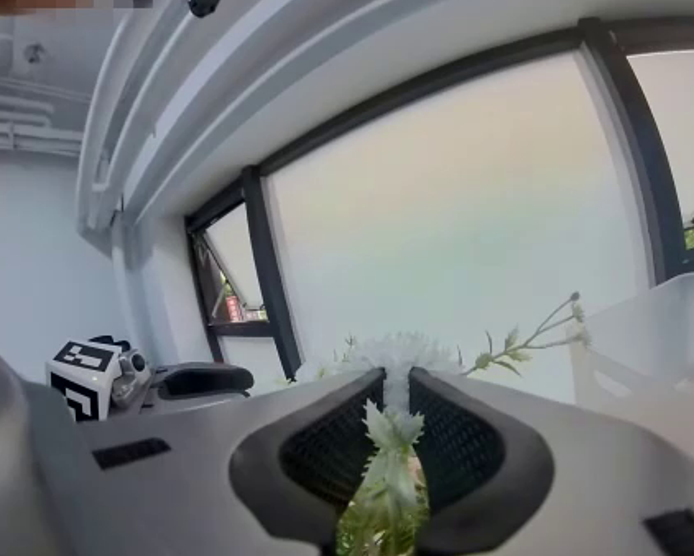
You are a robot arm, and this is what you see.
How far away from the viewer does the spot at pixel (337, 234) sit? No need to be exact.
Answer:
1.09m
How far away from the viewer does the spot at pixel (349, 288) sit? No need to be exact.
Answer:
1.11m
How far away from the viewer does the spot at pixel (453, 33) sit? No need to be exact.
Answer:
0.48m
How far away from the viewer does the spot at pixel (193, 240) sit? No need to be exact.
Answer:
1.74m
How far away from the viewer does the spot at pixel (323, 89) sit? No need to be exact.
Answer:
0.72m
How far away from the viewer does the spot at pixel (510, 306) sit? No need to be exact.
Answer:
0.74m
